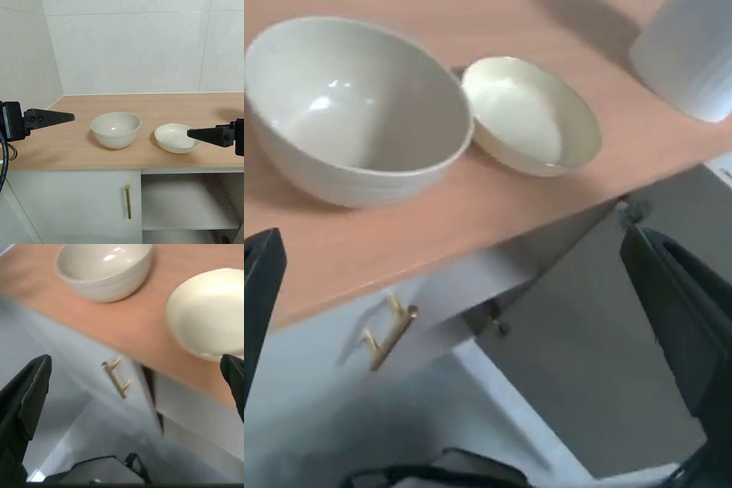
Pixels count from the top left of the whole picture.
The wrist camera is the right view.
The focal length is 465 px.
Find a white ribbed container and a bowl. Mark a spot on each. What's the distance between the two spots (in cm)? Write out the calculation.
White ribbed container: at (721, 51), depth ≈ 49.9 cm
Bowl: at (355, 105), depth ≈ 34.9 cm
Difference in the image plane ≈ 39.0 cm
Depth difference = 49.9 - 34.9 = 15.0 cm
Total distance = sqrt(difference in the image plane^2 + depth difference^2) = sqrt(39.0^2 + 15.0^2) = 41.8 cm
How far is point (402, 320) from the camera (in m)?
0.400
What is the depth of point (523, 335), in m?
0.916
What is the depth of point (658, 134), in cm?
51.6
